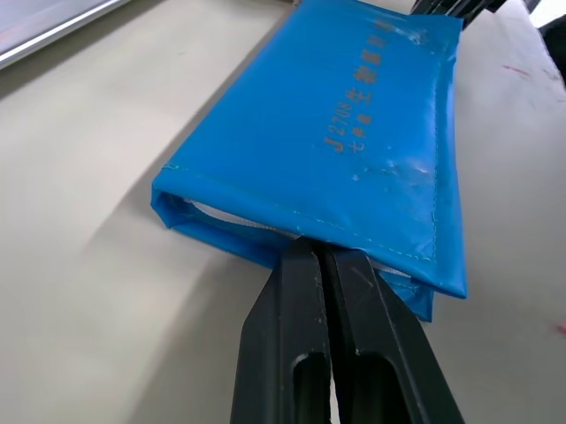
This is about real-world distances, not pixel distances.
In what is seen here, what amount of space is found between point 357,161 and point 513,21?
11.33 inches

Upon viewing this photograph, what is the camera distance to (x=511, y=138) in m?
0.170

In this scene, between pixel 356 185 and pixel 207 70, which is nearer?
pixel 356 185

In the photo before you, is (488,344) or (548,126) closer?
(488,344)

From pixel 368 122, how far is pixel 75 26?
133 millimetres

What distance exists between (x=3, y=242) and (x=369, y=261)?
92 millimetres

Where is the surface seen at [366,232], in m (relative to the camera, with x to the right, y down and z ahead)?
(0.021, 0.005, 0.088)

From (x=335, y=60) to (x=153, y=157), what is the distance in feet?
0.280

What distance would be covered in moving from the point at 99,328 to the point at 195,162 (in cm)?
4.7

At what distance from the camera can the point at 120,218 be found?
0.324 ft

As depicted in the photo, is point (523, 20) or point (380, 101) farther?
point (523, 20)

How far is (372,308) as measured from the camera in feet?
0.209

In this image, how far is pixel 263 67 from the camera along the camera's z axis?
0.132 m

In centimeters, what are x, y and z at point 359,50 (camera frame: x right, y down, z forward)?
(3.4, -7.3, 15.5)

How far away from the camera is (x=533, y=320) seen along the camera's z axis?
0.345ft

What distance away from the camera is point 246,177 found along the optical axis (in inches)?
3.68

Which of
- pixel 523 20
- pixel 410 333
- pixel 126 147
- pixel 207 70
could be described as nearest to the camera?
pixel 410 333

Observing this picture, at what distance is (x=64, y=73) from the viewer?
0.131 metres

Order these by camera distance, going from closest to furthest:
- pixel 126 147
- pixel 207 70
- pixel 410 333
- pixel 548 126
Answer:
pixel 410 333
pixel 126 147
pixel 207 70
pixel 548 126

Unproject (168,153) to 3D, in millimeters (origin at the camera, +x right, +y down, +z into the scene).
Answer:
(-39, -20, 117)

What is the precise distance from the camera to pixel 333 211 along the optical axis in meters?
0.091

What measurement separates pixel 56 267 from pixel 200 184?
0.042 meters

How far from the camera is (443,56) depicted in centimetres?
17.0
